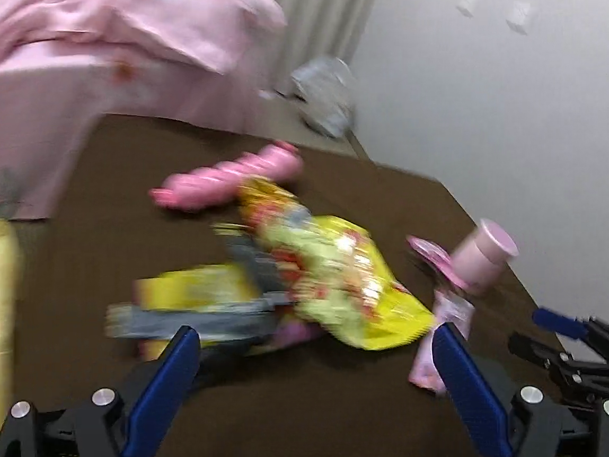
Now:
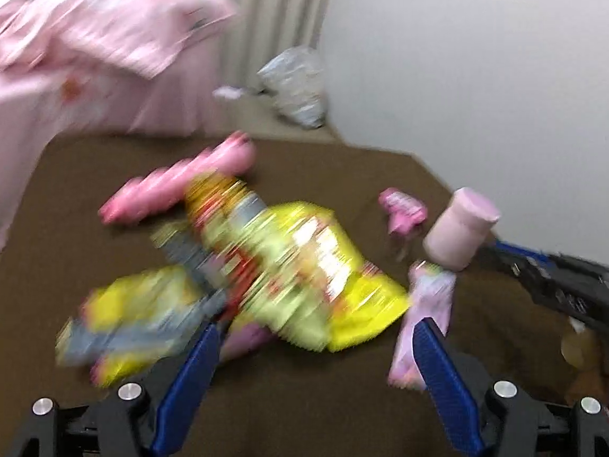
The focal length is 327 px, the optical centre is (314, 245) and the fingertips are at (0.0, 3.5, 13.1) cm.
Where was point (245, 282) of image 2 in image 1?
[296, 284]
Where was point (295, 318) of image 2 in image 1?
[339, 321]
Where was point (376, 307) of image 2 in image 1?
[404, 319]
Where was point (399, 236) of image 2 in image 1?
[426, 260]
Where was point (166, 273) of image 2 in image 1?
[223, 266]
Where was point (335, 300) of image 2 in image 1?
[369, 309]
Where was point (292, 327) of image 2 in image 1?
[336, 328]
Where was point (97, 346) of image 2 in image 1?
[150, 327]
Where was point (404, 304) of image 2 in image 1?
[429, 319]
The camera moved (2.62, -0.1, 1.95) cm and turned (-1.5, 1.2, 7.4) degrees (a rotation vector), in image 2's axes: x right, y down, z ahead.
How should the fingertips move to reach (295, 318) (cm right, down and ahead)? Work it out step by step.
In image 1: (339, 321)
Lens distortion: small
Corrected for the turn = (339, 321) rotated by (1.5, -1.2, -7.4) degrees = (341, 309)
Parallax in x = 341 - 295 = 46 px
Pixels from centre = 341 - 314 = 27 px
Depth = (focal length * move right - pixels from centre * move ahead) / parallax = (327 * 2.62 - 27 * 1.95) / 46 = (856.74 - 52.65) / 46 = 804.09 / 46 = 17.5 cm
Right of the camera = (x - centre x) * depth / focal length = (295 - 314) * 17.5 / 327 = -1.0 cm
Down from the camera = (y - centre y) * depth / focal length = (318 - 245) * 17.5 / 327 = 3.9 cm
Offset = (right, down, depth) - fingertips = (-1.0, 3.9, 17.5) - (0.0, 3.5, 13.1) = (-1.0, 0.4, 4.4) cm
Would closing now pinch that exact spot? no
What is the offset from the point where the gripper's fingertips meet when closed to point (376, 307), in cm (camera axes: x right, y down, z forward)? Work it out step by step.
In image 1: (404, 319)
Lens distortion: too large to triangulate
Estimated depth ≈ 21.6 cm
Right of the camera = (x - centre x) * depth / focal length = (376 - 314) * 21.6 / 327 = 4.1 cm
Down from the camera = (y - centre y) * depth / focal length = (307 - 245) * 21.6 / 327 = 4.1 cm
Offset = (right, down, depth) - fingertips = (4.1, 4.1, 21.6) - (0.0, 3.5, 13.1) = (4.1, 0.6, 8.5) cm
Would closing now pinch that exact spot? no
